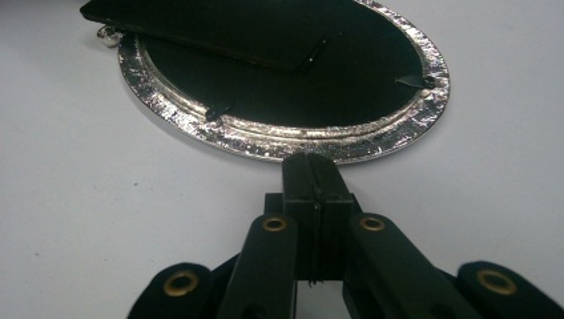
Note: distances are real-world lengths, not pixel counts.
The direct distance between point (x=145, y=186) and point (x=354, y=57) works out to 11 centimetres.
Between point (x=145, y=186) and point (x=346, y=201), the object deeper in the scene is point (x=145, y=186).
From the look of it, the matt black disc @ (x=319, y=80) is 13 centimetres from the camera.
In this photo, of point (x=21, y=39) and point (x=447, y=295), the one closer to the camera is point (x=447, y=295).
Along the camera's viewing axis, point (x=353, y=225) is 7 centimetres out.
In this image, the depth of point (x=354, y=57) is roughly 14 centimetres.
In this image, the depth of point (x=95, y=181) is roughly 12 centimetres.
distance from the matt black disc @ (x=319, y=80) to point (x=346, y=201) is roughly 8 centimetres
